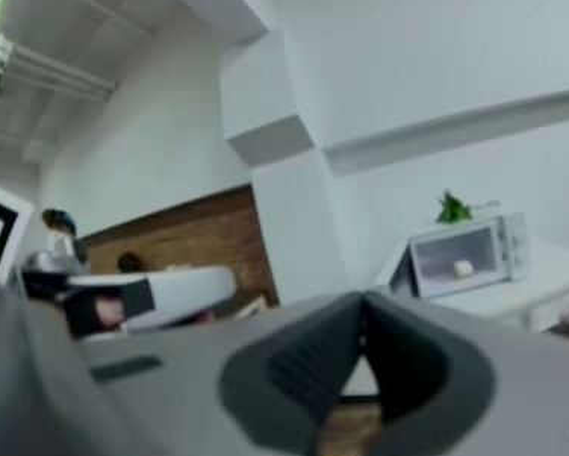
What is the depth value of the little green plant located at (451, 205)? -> 25.8 in or so.
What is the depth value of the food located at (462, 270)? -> 25.3 in or so.
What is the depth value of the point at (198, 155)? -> 57.5 in or so.
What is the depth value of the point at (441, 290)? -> 25.9 in or so.
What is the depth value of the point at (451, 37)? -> 25.5 in or so.
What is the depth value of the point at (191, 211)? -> 68.0 in or so.
